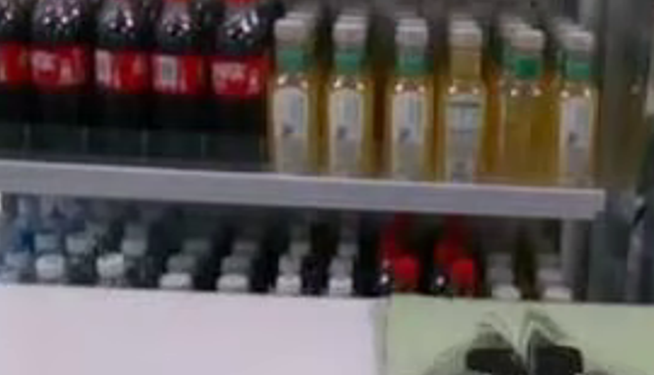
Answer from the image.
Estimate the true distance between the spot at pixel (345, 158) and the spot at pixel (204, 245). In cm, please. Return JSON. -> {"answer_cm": 28.9}
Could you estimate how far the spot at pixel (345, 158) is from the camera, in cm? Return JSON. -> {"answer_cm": 102.8}
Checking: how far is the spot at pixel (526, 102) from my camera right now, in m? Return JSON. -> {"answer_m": 0.996}
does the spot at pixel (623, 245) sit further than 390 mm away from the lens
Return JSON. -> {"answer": true}
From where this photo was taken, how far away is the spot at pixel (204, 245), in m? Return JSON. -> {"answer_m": 1.204}
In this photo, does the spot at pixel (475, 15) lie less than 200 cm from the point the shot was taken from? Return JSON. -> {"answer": true}
